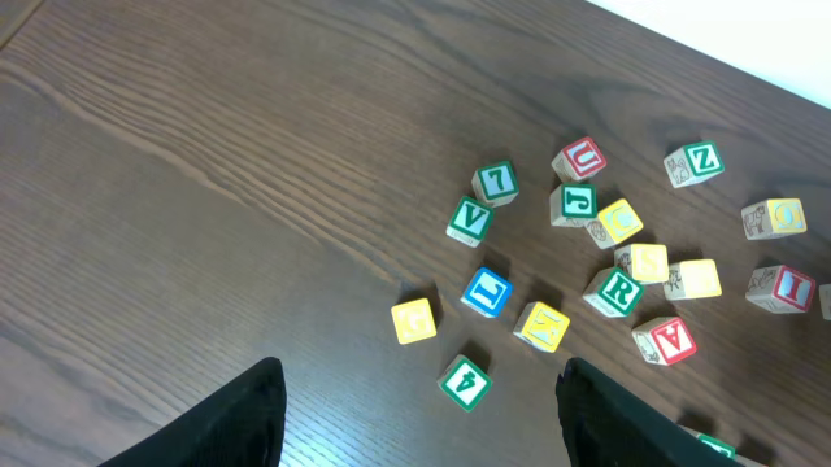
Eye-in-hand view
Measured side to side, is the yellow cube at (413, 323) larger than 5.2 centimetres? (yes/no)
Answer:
no
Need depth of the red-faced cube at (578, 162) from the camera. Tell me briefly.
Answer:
Its depth is about 36.2 centimetres.
